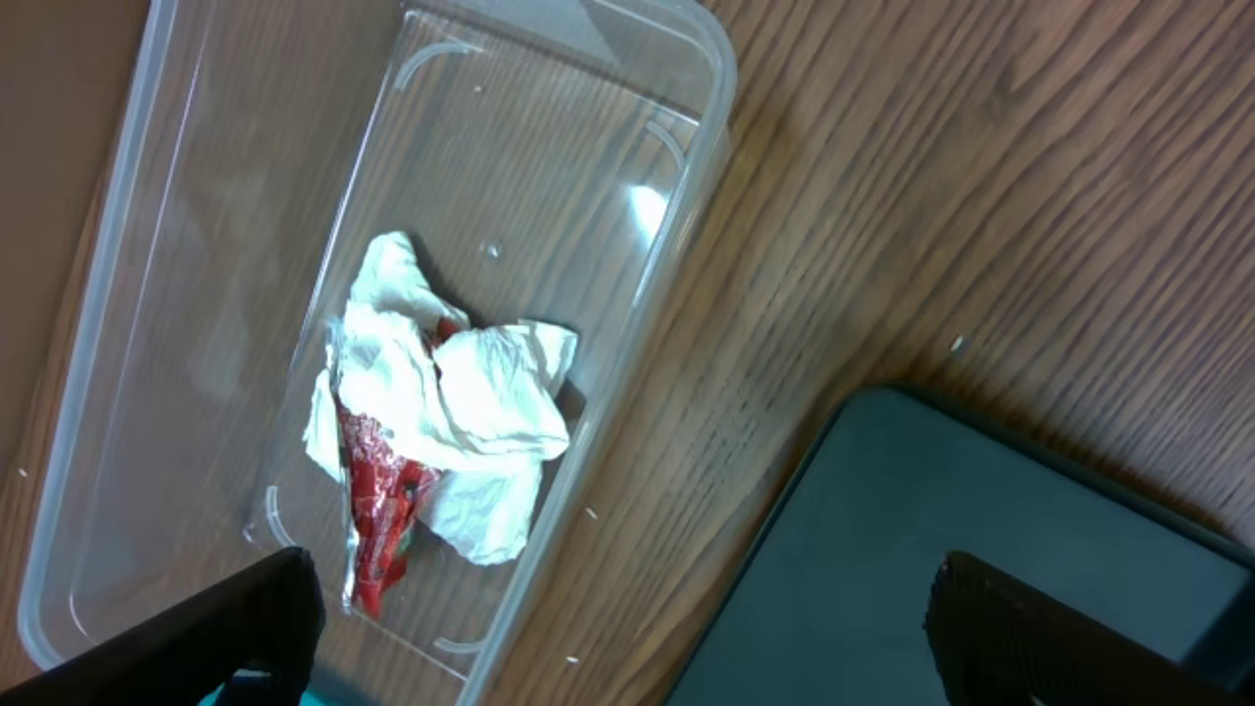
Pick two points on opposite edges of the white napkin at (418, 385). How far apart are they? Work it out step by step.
Physical size ≈ 9.9 cm
Edges: (342, 341), (544, 460)
Size in pixels = sqrt((544 - 342)^2 + (460 - 341)^2) = 234 px
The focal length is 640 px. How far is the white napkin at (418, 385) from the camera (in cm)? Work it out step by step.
Distance = focal length * physical size / size in pixels = 640 * 9.9 / 234 = 27.1 cm
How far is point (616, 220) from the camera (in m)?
0.270
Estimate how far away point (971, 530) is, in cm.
24.2
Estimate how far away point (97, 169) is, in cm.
34.6
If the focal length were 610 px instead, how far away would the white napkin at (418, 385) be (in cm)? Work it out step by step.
Distance = focal length * physical size / size in pixels = 610 * 9.9 / 234 = 25.8 cm
